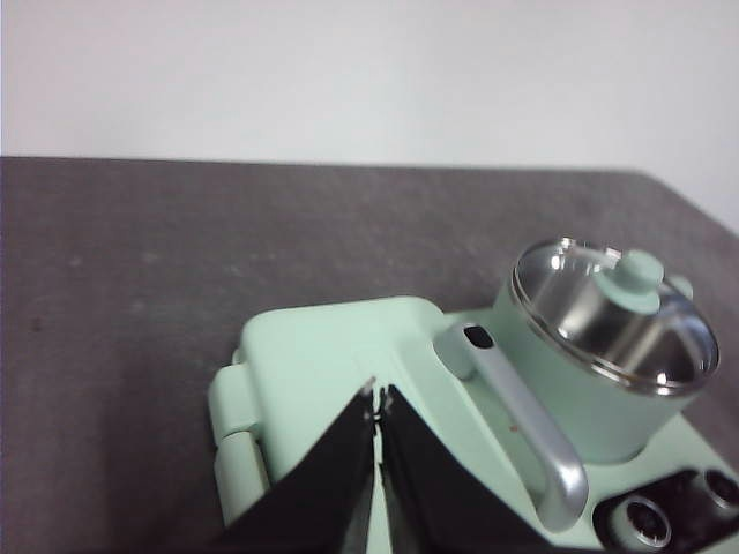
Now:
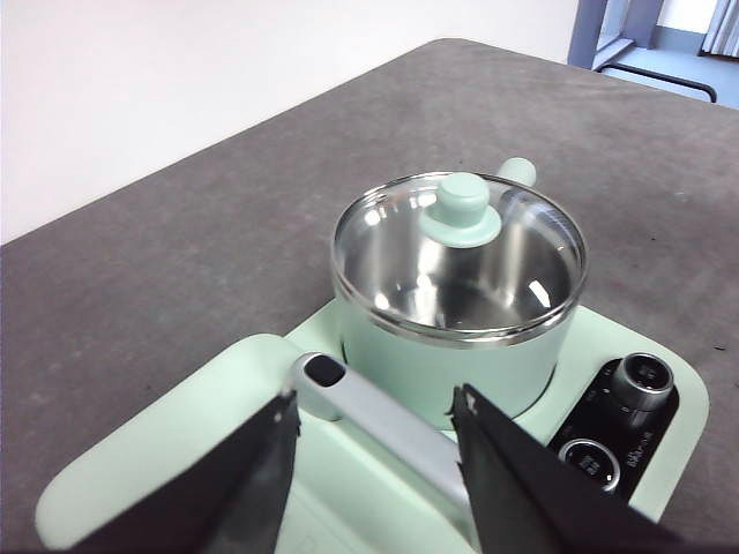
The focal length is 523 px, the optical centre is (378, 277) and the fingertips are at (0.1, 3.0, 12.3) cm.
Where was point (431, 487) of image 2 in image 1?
[533, 457]
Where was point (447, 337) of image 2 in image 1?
[582, 358]
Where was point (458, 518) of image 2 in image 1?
[537, 489]
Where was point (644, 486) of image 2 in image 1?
out of view
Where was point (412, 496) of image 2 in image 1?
[504, 458]
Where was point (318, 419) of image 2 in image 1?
[450, 373]
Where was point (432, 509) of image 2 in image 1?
[516, 473]
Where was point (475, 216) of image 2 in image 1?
[642, 289]
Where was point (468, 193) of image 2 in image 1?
[647, 270]
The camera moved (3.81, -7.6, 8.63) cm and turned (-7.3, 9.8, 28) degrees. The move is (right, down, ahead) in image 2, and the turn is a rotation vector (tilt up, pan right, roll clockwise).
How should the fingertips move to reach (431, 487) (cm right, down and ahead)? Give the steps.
Same point in image 1: (533, 457)
Lens distortion: small
Without the rotation = (533, 457) rotated by (7.3, -9.8, -28) degrees = (486, 316)
Shift in y = 316 - 487 = -171 px
Pixels from centre = 316 - 277 = 39 px
Depth = (focal length × move down - pixels from centre × move ahead) / shift = (523 × (-7.6) - 39 × 8.63) / (-171) = (-3974.8 - 336.57) / (-171) = -4311.37 / (-171) = 25.2 cm
Right of the camera = (x - centre x) × depth / focal length = (431 - 378) × 25.2 / 523 = 2.6 cm
Down from the camera = (y - centre y) × depth / focal length = (487 - 277) × 25.2 / 523 = 10.1 cm
From the fingertips = (right, down, depth) - fingertips = (2.6, 10.1, 25.2) - (0.1, 3.0, 12.3) = (2.5, 7.1, 12.9) cm
Is that point where the fingertips would close? no
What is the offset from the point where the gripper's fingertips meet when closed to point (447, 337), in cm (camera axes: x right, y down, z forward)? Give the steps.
Same point in image 1: (582, 358)
Lens distortion: small
Without the rotation = (582, 358) rotated by (7.3, -9.8, -28) degrees = (485, 212)
Shift in y = 212 - 337 = -125 px
Pixels from centre = 212 - 277 = -65 px
Depth = (focal length × move down - pixels from centre × move ahead) / shift = (523 × (-7.6) - (-65) × 8.63) / (-125) = (-3974.8 - (-560.95)) / (-125) = -3413.85 / (-125) = 27.3 cm
Right of the camera = (x - centre x) × depth / focal length = (447 - 378) × 27.3 / 523 = 3.6 cm
Down from the camera = (y - centre y) × depth / focal length = (337 - 277) × 27.3 / 523 = 3.1 cm
From the fingertips = (right, down, depth) - fingertips = (3.6, 3.1, 27.3) - (0.1, 3.0, 12.3) = (3.5, 0.1, 15.0) cm
Is that point where the fingertips would close? no
